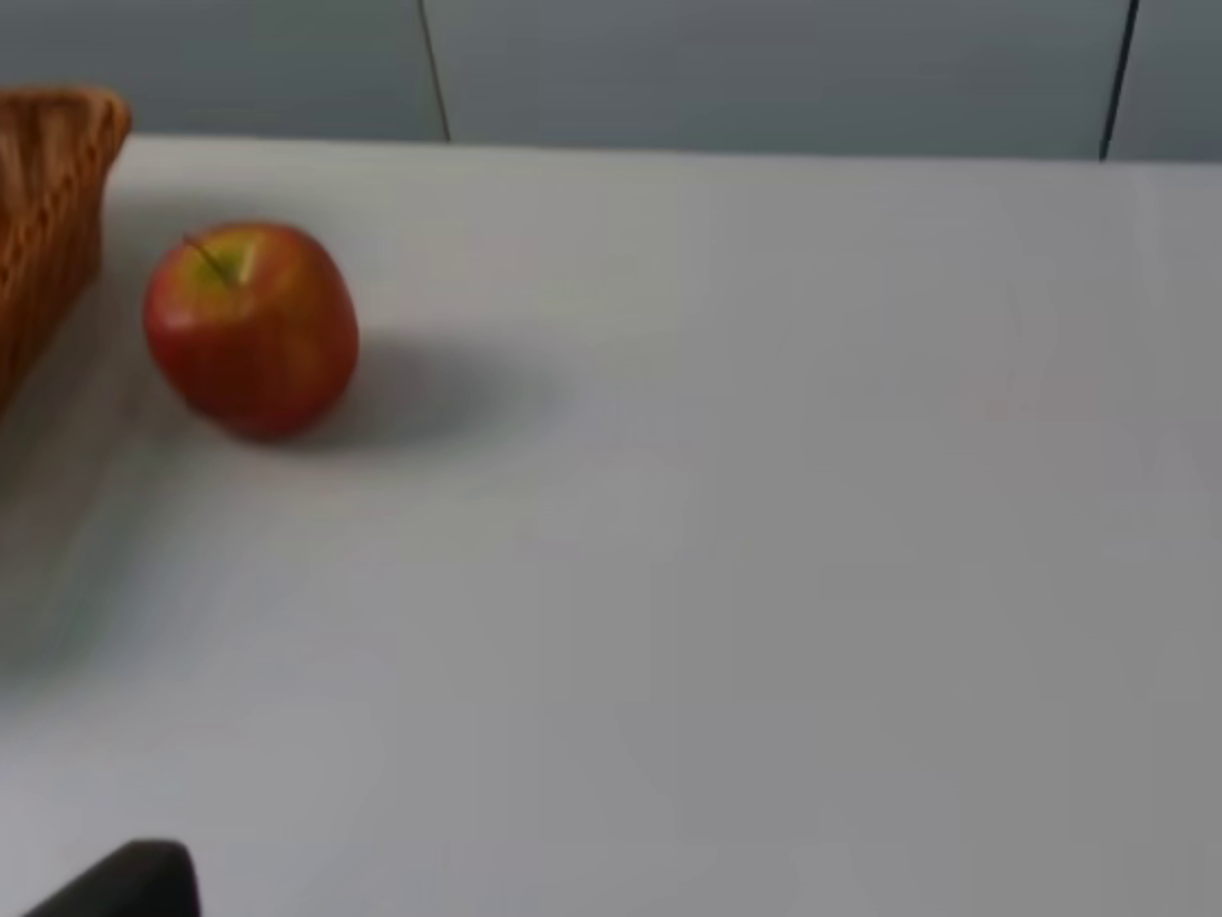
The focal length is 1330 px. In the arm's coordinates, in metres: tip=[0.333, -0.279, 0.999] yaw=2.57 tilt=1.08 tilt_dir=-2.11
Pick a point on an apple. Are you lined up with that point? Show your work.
Apple: at (251, 330)
Where the gripper would land if lowered vertically: below the picture
Error right in the picture ≈ -0.166 m
Error up in the picture ≈ 0.326 m
Picture right, in the arm's axes = (cos(yaw), sin(yaw)) = (cos(2.57), sin(2.57)) = (-0.841, 0.541)
Picture up, in the arm's axes = (-sin(yaw), cos(yaw)) = (-0.541, -0.841)
Move = error right * picture right + error up * picture up = -0.166 * (-0.841, 0.541) + 0.326 * (-0.541, -0.841) = (-0.037, -0.364) m
Target = tip + move = (0.333, -0.279) + (-0.037, -0.364) = (0.296, -0.643) m
Length of the move = sqrt((-0.037)^2 + (-0.364)^2) = 0.366 m
Lined up (within 0.02 m)? 0.366 >= 0.02, so no
